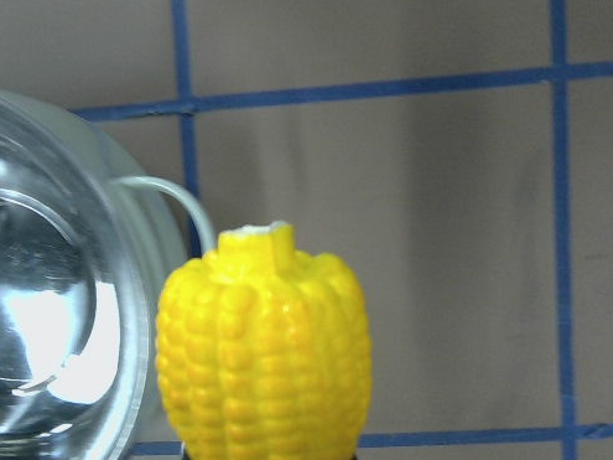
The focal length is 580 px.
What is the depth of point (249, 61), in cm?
37.5
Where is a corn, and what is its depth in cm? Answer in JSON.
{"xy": [265, 366], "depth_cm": 11.2}
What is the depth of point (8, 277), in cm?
37.4
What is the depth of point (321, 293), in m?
0.119
